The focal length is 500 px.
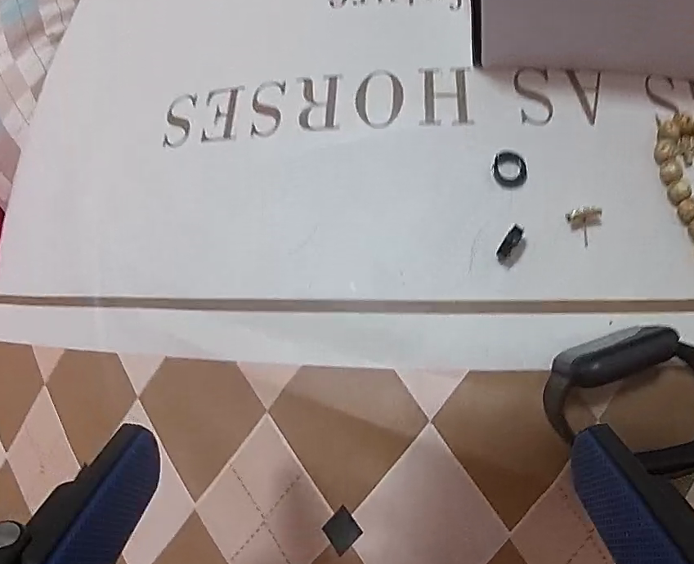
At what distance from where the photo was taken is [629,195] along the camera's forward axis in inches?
6.71

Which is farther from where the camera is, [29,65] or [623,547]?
[29,65]

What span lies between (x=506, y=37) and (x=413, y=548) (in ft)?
0.649

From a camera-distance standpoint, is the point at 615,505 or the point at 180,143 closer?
the point at 615,505

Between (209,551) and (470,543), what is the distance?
0.335 feet

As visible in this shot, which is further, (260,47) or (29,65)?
(29,65)

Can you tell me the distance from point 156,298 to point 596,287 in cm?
17.7

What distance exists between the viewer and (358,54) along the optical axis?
0.210 meters

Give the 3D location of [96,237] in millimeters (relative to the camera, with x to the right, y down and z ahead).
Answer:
(-121, -21, 220)

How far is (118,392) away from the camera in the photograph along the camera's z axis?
0.200m

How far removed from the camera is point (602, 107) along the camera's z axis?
18.0 cm

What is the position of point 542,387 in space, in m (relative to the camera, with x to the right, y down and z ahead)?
(0.068, 0.037, 0.164)

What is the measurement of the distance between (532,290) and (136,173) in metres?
0.184

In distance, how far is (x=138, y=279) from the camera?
0.686 feet

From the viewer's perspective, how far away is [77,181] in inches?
9.14

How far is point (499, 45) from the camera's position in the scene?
18.2 cm

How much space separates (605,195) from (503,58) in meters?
0.072

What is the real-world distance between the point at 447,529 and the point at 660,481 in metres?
0.098

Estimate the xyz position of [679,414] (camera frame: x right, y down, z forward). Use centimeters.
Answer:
(12.1, 4.9, 14.9)

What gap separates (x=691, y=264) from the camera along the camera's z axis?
0.159 meters

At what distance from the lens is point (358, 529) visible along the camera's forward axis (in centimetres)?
16.6

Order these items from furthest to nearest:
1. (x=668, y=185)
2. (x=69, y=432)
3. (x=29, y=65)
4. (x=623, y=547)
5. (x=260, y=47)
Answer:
(x=29, y=65), (x=260, y=47), (x=69, y=432), (x=668, y=185), (x=623, y=547)

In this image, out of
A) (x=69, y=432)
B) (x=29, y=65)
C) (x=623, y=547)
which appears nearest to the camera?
(x=623, y=547)
